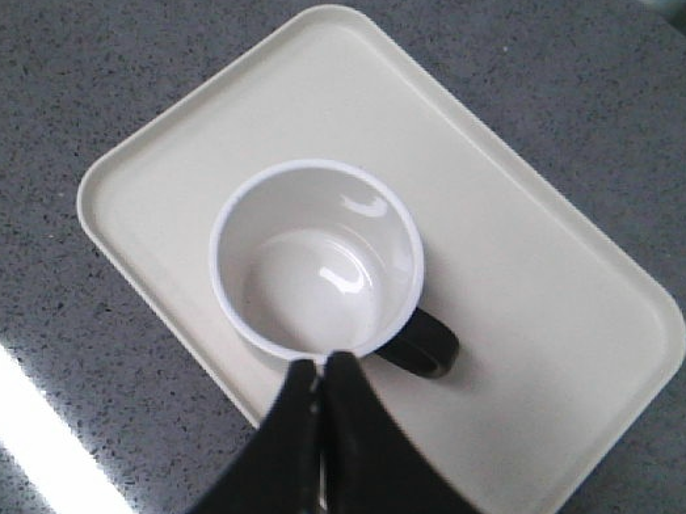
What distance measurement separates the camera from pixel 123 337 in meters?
0.350

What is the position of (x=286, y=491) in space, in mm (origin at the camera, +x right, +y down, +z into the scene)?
(-6, 26, 74)

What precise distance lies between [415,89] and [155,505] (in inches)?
11.14

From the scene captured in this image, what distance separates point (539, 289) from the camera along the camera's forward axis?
14.95 inches

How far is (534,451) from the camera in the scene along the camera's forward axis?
0.353 metres

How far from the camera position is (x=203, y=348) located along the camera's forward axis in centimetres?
34.8

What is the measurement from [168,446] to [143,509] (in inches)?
1.22

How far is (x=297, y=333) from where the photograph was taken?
0.355 metres

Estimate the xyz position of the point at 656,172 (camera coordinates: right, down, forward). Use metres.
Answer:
(0.197, -0.054, 0.415)

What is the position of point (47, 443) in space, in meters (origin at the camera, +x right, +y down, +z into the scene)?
(-0.150, 0.095, 0.331)

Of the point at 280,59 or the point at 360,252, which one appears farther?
the point at 280,59

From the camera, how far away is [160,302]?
0.353m

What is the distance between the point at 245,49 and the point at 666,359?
311 mm

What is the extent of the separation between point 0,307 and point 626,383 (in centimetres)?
34.5

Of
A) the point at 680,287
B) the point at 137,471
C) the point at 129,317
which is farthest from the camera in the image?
the point at 680,287

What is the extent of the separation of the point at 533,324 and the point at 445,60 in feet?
0.589

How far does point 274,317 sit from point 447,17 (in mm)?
237

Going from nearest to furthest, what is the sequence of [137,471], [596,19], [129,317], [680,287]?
[137,471]
[129,317]
[680,287]
[596,19]

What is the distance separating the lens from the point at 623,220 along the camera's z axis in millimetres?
402

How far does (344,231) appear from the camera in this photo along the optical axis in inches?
14.61

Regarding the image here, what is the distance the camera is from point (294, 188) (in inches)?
12.25

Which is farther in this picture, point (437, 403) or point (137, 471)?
point (437, 403)

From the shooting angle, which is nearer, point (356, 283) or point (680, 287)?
point (356, 283)
